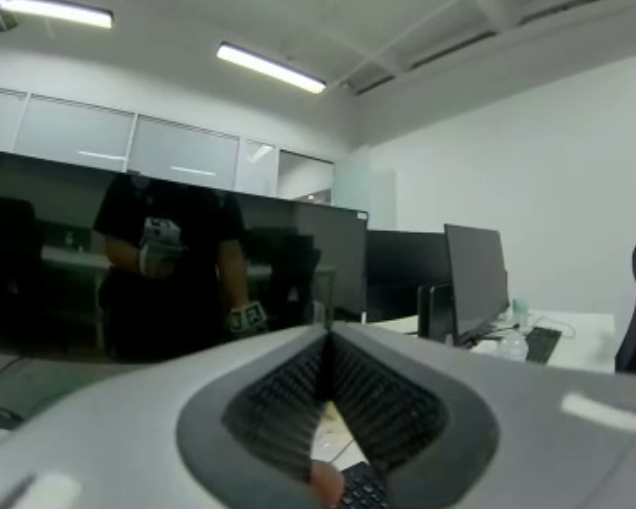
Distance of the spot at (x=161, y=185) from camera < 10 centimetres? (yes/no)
No.
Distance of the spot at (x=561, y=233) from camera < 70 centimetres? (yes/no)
No.
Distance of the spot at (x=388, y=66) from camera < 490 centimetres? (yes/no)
Yes.
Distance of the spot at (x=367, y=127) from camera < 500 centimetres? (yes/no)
Yes.
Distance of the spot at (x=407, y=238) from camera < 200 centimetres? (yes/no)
Yes.
